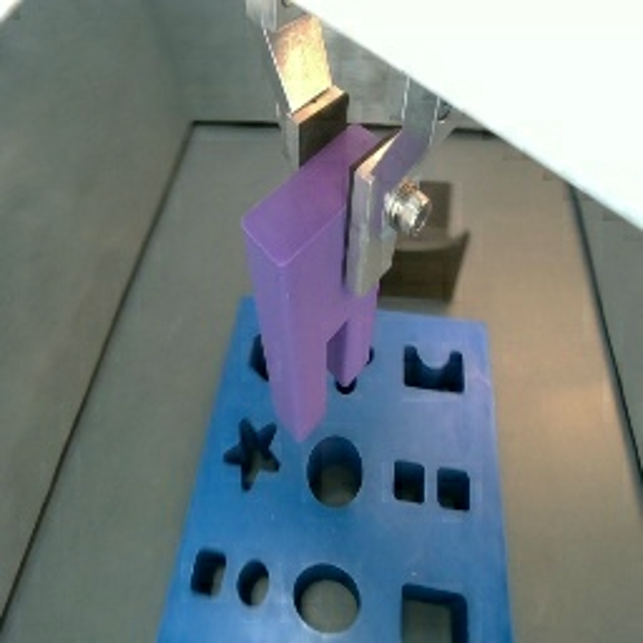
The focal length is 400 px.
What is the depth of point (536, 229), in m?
0.460
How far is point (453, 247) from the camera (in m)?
0.374
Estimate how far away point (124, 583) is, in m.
0.320
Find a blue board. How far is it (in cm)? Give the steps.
Pixel: (413, 521)
Opposite edges: (199, 470), (498, 470)
Size in the image = 498 - 199 = 299 px
Actual size ≈ 22.7 cm
Depth = focal length * actual size / size in the image = 400 * 22.7 / 299 = 30.4 cm
